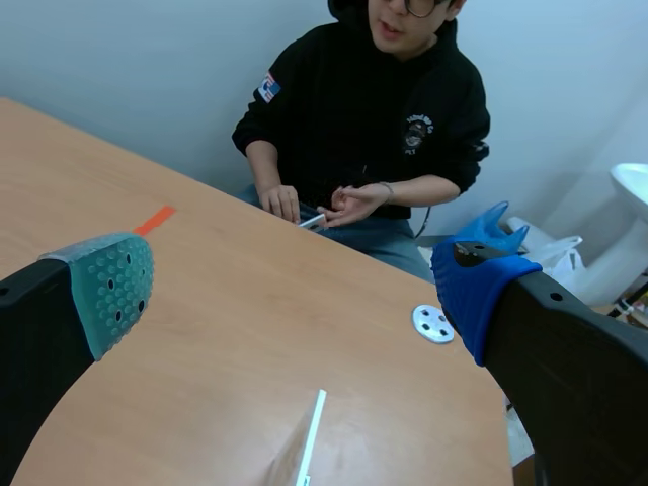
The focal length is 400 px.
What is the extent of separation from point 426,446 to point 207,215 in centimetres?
46.7

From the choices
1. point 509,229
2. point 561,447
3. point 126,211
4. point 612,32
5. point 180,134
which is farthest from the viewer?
point 509,229

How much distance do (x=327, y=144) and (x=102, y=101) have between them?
2.077 ft

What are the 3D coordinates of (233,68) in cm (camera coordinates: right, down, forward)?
(-25.1, -44.8, 102.3)

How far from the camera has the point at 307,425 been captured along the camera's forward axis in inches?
12.14

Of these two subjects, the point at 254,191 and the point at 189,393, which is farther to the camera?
the point at 254,191

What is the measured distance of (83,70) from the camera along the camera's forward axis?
3.282 feet

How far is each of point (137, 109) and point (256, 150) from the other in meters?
0.407

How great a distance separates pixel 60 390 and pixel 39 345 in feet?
0.045

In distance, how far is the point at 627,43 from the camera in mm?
1556

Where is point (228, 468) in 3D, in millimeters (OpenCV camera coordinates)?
(-101, 225, 388)

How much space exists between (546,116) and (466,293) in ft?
6.394

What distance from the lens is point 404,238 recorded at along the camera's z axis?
103.7 centimetres

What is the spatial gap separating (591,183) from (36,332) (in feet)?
8.224

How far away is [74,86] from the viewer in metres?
1.024

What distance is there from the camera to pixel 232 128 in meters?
1.127

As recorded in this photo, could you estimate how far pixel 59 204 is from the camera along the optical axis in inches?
22.54

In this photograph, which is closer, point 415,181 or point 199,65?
point 415,181

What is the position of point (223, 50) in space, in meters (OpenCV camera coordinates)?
(-0.269, -0.481, 0.993)

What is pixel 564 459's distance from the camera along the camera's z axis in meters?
0.073

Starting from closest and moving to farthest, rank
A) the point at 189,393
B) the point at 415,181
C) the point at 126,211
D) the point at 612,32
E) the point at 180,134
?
the point at 189,393 → the point at 126,211 → the point at 415,181 → the point at 180,134 → the point at 612,32

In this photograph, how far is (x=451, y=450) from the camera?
47.4 cm

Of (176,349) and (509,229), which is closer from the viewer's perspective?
(176,349)
